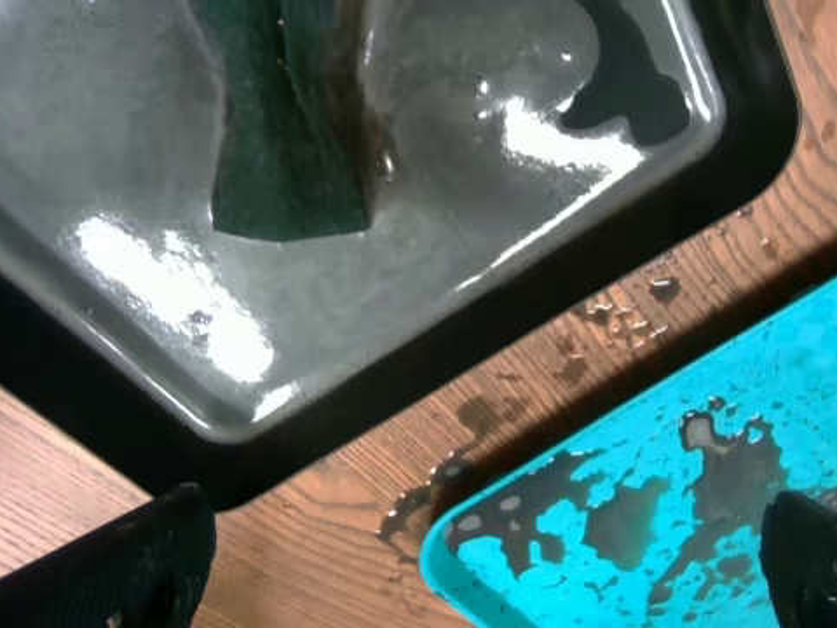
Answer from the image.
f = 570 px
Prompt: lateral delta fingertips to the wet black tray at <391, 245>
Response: 37 millimeters to the left or so.

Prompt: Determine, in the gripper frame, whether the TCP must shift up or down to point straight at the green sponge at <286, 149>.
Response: It's up in the gripper's frame.

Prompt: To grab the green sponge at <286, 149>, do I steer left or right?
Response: Hmm, left.

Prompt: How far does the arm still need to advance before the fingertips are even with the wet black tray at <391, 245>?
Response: 139 millimeters or so.

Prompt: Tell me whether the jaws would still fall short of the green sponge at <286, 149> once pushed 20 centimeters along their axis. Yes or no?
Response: No

